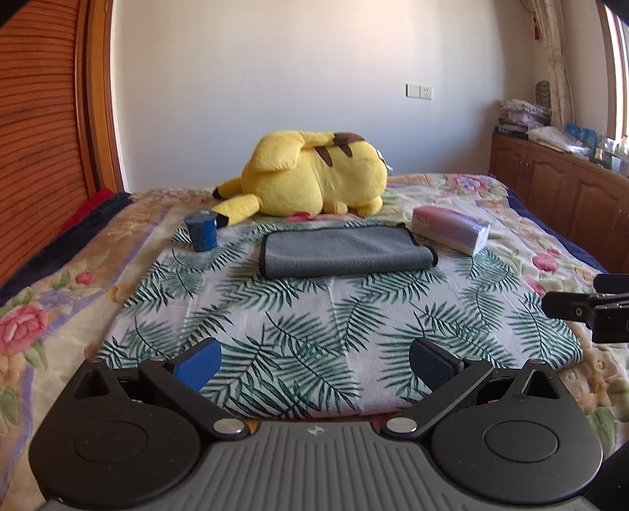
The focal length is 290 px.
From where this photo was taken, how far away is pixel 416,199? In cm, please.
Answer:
85.8 centimeters
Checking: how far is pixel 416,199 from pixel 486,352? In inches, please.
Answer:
26.0 inches
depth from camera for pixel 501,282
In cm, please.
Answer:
42.8 centimeters
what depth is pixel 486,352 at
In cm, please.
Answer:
29.1 centimeters
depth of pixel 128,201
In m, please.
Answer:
0.753 meters
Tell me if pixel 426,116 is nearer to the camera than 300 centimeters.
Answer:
yes
